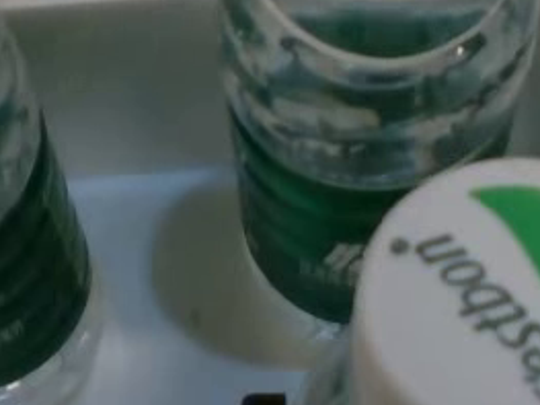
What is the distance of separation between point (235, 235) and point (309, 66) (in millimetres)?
136

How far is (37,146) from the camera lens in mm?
255

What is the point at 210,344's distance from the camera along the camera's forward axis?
33.5cm

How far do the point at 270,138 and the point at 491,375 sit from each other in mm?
127

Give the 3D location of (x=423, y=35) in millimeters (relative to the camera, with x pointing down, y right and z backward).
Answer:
(-28, 26, -215)

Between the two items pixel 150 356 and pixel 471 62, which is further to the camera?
pixel 150 356

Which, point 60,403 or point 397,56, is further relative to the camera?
point 60,403

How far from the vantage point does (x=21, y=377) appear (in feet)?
0.972

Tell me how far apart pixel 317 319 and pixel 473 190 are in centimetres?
16.7

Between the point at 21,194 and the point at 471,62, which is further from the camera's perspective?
the point at 21,194

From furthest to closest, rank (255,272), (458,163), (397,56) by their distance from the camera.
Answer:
(255,272) → (458,163) → (397,56)

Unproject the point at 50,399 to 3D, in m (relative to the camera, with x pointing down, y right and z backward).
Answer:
(0.051, -0.056, -0.315)

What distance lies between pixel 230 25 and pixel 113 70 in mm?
96

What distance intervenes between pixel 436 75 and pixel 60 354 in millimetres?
130

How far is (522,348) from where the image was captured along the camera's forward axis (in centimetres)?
12.7

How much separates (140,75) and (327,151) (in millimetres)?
99

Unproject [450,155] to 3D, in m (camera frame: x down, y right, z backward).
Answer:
(-0.009, 0.035, -0.243)

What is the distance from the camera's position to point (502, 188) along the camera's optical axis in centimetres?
14.0

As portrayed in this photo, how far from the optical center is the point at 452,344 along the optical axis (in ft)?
0.420

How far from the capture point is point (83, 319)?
0.306 metres

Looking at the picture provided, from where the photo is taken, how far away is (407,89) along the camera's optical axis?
0.727ft

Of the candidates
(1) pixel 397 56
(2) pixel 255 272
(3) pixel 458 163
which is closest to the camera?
(1) pixel 397 56

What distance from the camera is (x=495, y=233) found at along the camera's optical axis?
0.136 meters
